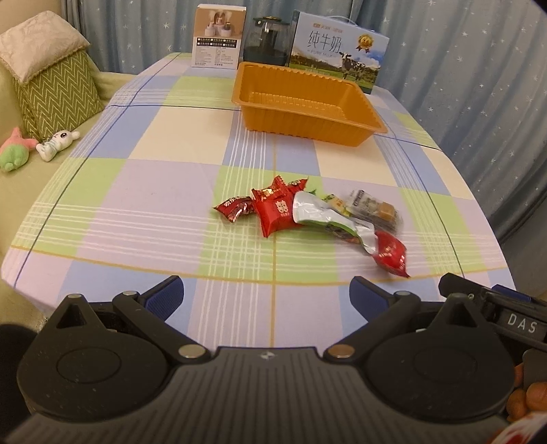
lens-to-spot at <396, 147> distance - 49 cm
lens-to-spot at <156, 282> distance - 23 cm
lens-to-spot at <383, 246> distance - 28 cm
